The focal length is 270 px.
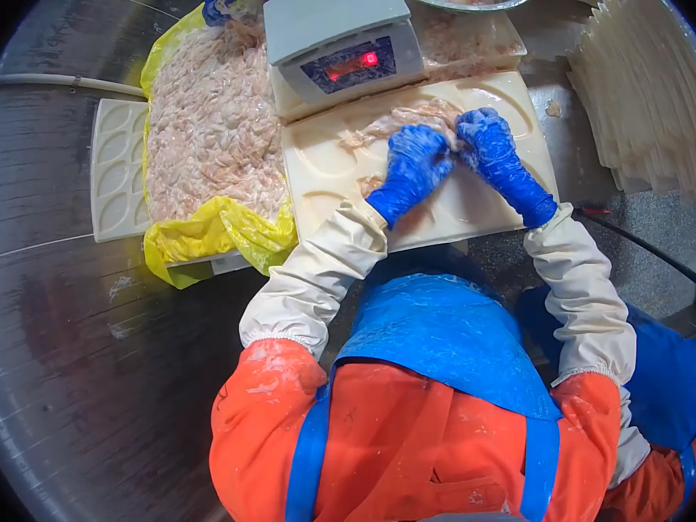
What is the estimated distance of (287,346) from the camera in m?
0.290

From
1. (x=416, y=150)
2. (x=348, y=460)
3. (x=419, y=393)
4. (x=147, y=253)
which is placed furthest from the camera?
(x=147, y=253)

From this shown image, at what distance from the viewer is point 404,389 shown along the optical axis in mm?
209

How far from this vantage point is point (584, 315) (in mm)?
226

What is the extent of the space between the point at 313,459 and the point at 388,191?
333 mm

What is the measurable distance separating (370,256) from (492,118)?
0.922 feet

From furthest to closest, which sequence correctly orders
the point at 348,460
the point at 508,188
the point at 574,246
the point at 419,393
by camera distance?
the point at 508,188, the point at 574,246, the point at 419,393, the point at 348,460

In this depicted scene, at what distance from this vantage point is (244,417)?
0.187 metres

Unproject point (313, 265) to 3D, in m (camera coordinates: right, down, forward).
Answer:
(-0.046, 0.007, 0.363)

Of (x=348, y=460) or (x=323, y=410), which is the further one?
(x=323, y=410)

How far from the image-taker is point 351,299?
2.359 feet

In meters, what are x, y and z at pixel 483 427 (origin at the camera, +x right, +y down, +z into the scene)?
(0.101, 0.125, 0.152)

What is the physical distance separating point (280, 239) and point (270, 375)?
1.074 ft

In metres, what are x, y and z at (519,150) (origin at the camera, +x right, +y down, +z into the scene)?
(0.285, -0.187, 0.351)

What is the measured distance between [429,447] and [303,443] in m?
0.106

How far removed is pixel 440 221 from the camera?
42.9 cm

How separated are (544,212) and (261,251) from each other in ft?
1.724

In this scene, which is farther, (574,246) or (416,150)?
(416,150)

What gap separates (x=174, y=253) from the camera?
67.6cm

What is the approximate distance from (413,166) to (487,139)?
11.4 centimetres

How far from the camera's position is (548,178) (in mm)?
344

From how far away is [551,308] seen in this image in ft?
0.989
